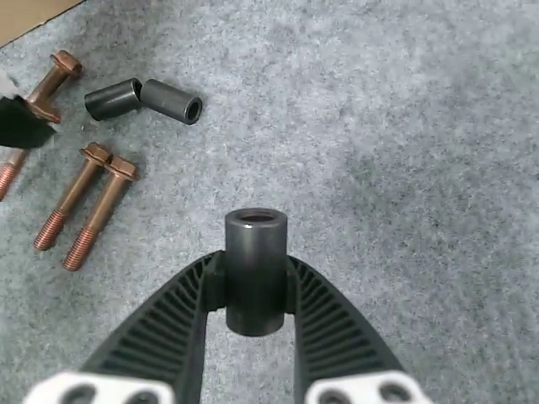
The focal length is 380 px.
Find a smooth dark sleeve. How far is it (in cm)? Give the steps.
Pixel: (254, 248)
Edge pixels: (256, 208), (256, 336)
Size in pixels = 336 - 208 = 128 px
Physical size: about 4.1 cm
Depth = focal length * physical size / size in pixels = 380 * 4.1 / 128 = 12.2 cm
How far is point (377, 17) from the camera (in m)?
0.230
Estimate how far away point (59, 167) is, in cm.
25.0
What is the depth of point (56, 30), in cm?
27.3
